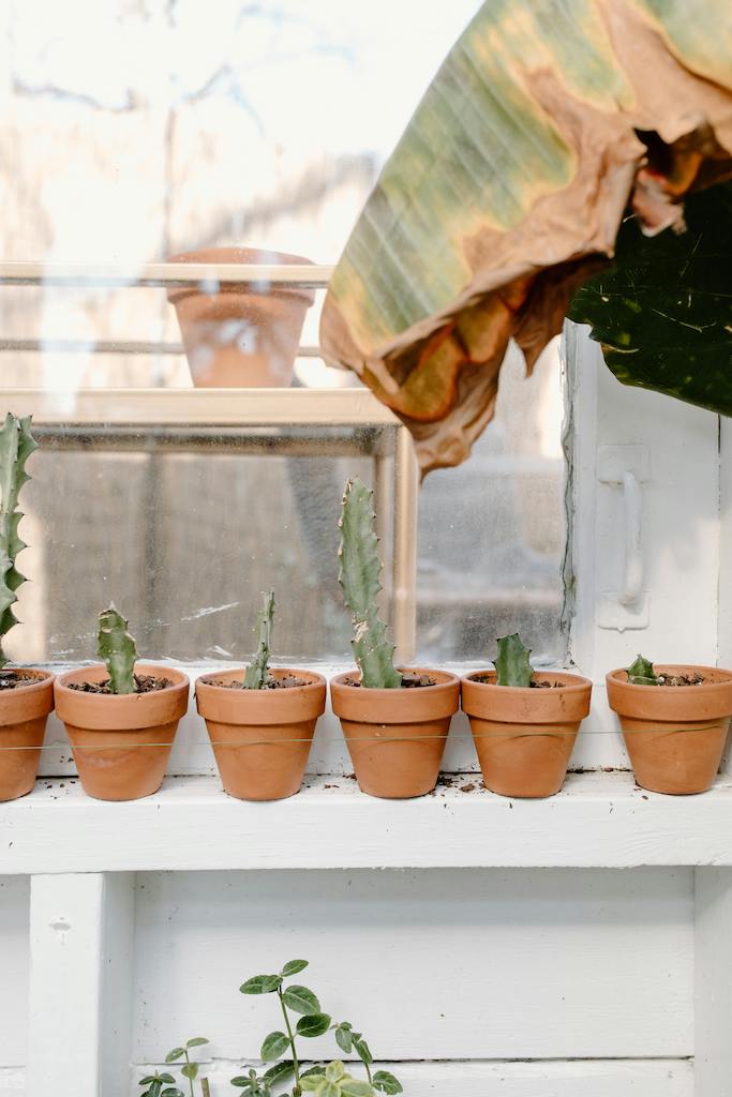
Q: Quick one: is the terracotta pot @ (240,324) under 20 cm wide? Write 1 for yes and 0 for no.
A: 1
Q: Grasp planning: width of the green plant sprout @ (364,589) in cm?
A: Roughly 3.0 cm
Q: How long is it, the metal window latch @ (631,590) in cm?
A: Roughly 16.6 cm
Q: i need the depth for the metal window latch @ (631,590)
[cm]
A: Roughly 111.2 cm
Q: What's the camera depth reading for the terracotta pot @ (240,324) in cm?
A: Roughly 113.8 cm
